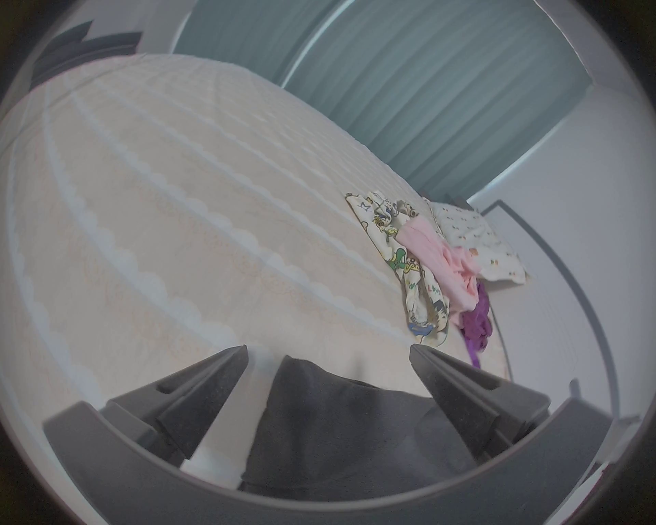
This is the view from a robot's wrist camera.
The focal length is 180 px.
Which is closest to the camera between the spot at pixel (213,235) and the spot at pixel (375,231)?
Options: the spot at pixel (213,235) | the spot at pixel (375,231)

the spot at pixel (213,235)

Depth of the spot at pixel (286,377) from the viewer?
Options: 11 cm | 20 cm

11 cm

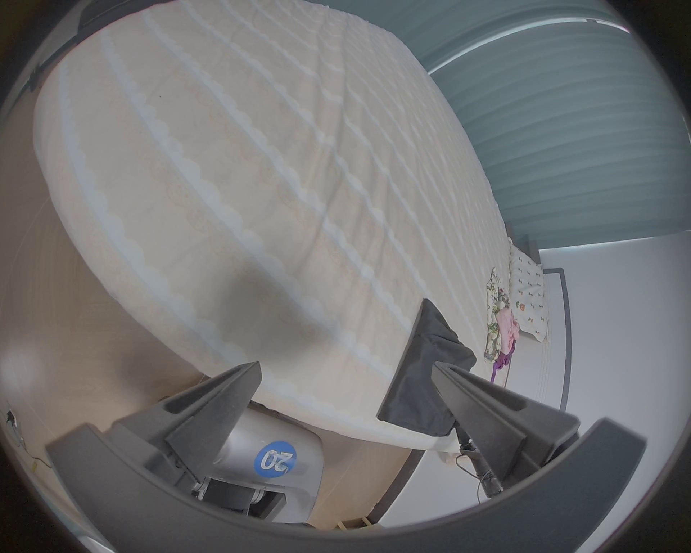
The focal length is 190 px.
Which is closest to the camera between the spot at pixel (233,325) and the spot at pixel (435,348)?
Options: the spot at pixel (233,325) | the spot at pixel (435,348)

the spot at pixel (233,325)

Depth of the spot at pixel (223,273) from the viewer?
Options: 13 cm | 6 cm

13 cm

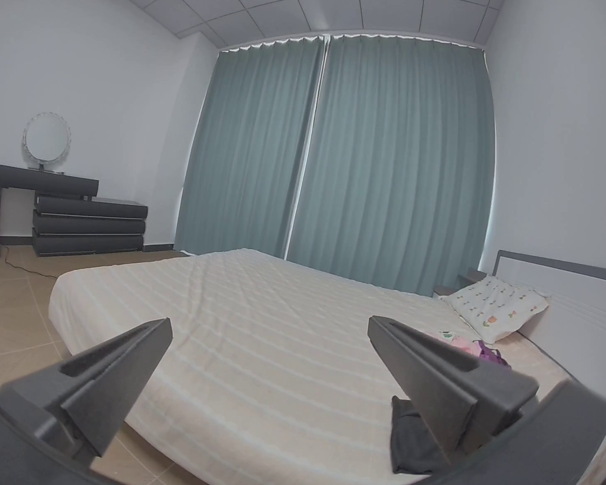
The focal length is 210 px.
Which is closest to the camera between the spot at pixel (396,217) and the spot at pixel (206,351)?
Options: the spot at pixel (396,217) | the spot at pixel (206,351)

the spot at pixel (206,351)

Depth of the spot at pixel (372,154) from the viewer?
Options: 1907 cm | 185 cm | 877 cm | 403 cm

185 cm

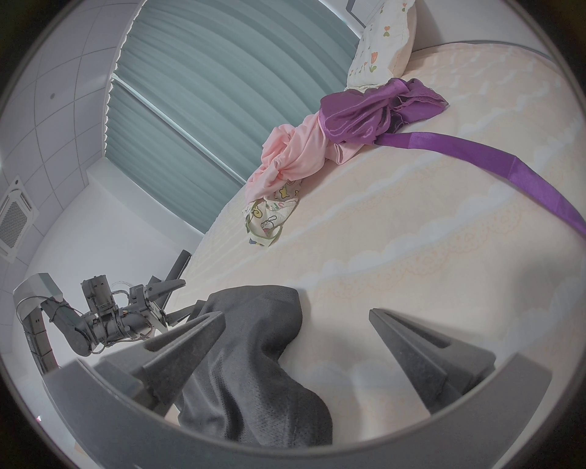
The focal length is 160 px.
Which is closest to the camera between the spot at pixel (425,270) and the spot at pixel (429,196)?
Options: the spot at pixel (429,196) | the spot at pixel (425,270)

the spot at pixel (425,270)

Depth of the spot at pixel (299,257) from the viewer?
Options: 18 cm | 10 cm

18 cm

